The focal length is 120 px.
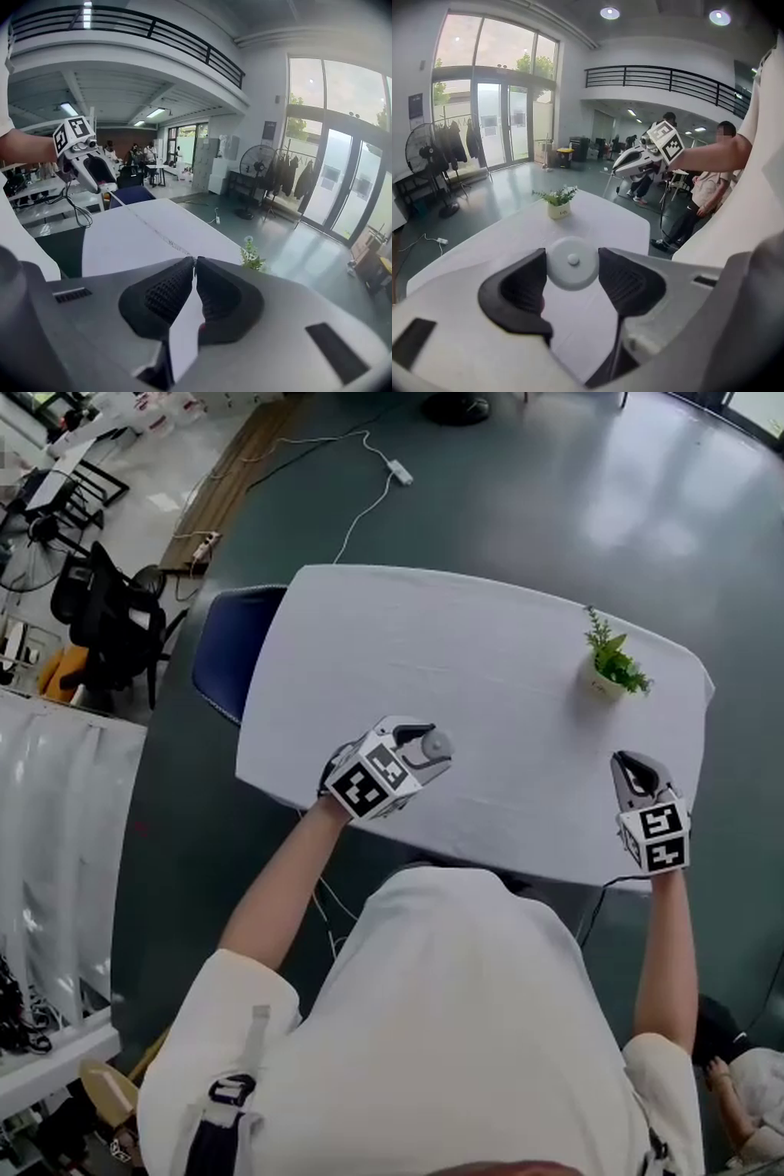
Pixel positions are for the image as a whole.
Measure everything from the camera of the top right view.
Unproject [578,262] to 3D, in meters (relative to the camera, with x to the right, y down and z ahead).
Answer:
(-0.007, 0.055, 0.088)

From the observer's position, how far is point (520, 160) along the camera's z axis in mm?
3316

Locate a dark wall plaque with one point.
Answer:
(412,105)

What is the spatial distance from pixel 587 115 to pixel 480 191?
5.353 m

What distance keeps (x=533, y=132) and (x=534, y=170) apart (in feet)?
4.723

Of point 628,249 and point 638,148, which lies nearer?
point 638,148

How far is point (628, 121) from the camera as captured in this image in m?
5.898

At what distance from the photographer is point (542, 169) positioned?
3.173 m

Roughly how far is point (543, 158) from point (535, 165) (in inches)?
15.48

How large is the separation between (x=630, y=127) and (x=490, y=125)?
6.717 m

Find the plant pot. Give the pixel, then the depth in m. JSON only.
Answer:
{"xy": [558, 212], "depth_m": 0.570}

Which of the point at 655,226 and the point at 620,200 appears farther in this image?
the point at 620,200

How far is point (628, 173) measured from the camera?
12.57 inches

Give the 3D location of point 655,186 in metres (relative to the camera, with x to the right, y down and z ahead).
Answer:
(2.114, -0.292, 3.443)

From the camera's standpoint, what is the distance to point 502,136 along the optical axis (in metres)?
2.482

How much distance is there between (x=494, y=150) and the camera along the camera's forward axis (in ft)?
8.059

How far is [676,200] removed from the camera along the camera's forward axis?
9.271 feet

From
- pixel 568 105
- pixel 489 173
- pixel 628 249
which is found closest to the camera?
pixel 628 249

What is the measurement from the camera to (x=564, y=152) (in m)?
3.179
